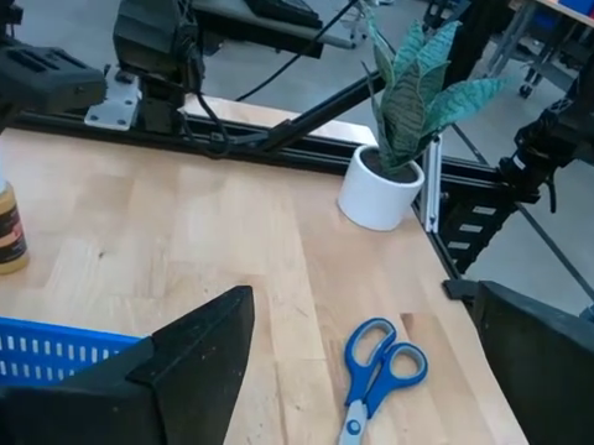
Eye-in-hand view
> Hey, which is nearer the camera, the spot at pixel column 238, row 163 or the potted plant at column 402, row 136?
The potted plant at column 402, row 136 is in front.
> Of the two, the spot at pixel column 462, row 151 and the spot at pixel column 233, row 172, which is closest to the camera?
It's the spot at pixel column 233, row 172.
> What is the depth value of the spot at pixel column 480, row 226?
I'd estimate 703 mm.
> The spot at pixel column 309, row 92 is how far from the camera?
2617 mm from the camera.
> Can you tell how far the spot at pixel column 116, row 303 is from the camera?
350 mm or so.
